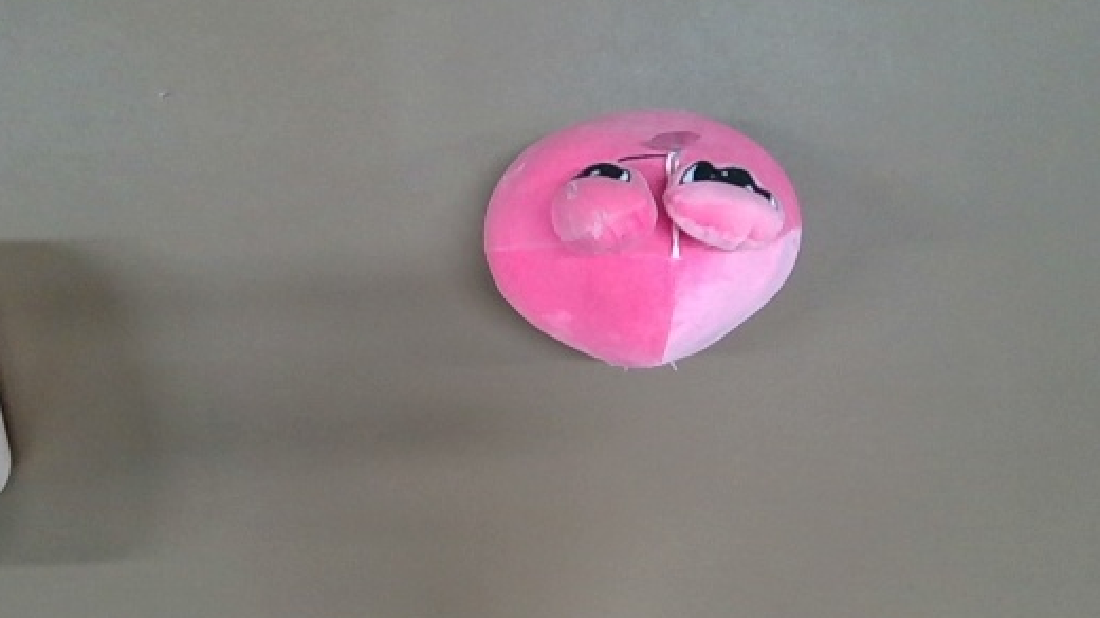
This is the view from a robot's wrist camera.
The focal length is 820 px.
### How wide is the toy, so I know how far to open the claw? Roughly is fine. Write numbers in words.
Six inches

